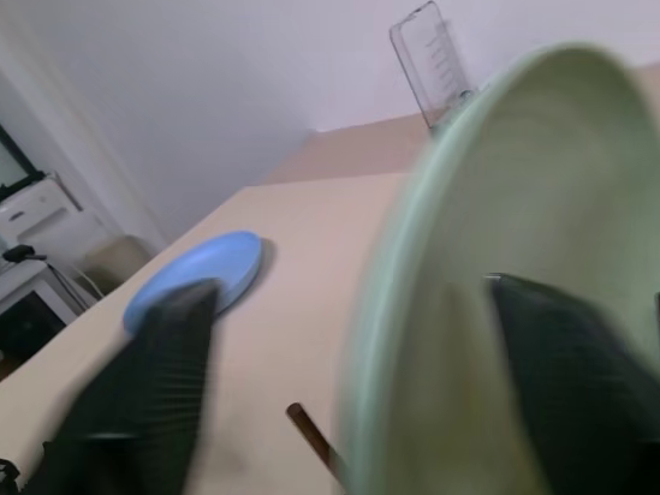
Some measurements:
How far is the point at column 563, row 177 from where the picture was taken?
It's roughly 0.147 m from the lens.
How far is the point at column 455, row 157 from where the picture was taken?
It's roughly 0.088 m from the lens.
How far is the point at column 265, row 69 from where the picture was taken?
It's roughly 0.883 m from the lens.
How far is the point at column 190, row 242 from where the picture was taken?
It's roughly 0.749 m from the lens.
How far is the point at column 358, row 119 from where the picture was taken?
It's roughly 0.833 m from the lens.
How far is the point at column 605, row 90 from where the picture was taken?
It's roughly 0.139 m from the lens.
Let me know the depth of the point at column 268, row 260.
0.553 m from the camera.
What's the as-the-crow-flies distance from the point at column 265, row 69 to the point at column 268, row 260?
Straight line: 0.480 m.
